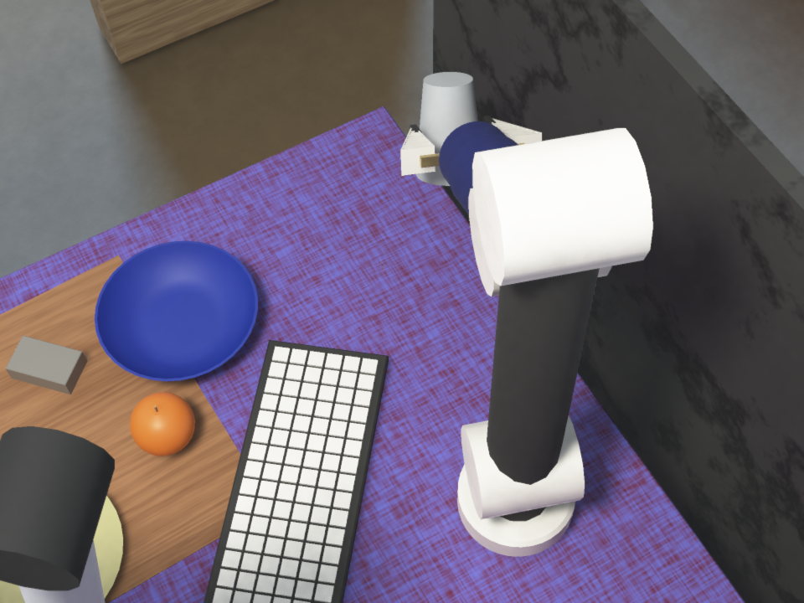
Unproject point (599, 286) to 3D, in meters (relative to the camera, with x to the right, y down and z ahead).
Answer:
(0.216, -0.017, 1.333)

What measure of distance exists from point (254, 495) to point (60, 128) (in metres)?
1.56

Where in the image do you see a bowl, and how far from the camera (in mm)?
(176, 311), 1332 mm

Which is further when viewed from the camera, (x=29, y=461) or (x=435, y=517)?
(x=435, y=517)

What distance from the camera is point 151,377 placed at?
49.43 inches

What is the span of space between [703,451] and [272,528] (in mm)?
458

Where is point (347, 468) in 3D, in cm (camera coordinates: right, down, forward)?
(-5.5, 16.8, 121.9)

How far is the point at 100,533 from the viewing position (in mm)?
1194

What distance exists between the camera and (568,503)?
1.18 m

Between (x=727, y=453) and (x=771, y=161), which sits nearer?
(x=771, y=161)

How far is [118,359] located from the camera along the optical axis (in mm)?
1272

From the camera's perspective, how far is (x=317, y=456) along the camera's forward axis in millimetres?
1226

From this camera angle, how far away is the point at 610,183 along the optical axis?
748 millimetres

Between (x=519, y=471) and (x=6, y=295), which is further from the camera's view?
(x=6, y=295)

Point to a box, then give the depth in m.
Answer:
[46, 364], 1.278 m

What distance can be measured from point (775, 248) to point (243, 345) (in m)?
0.59

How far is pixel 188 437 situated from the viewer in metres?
1.22

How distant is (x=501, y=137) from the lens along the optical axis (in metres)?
1.07

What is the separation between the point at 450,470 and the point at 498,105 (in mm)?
415
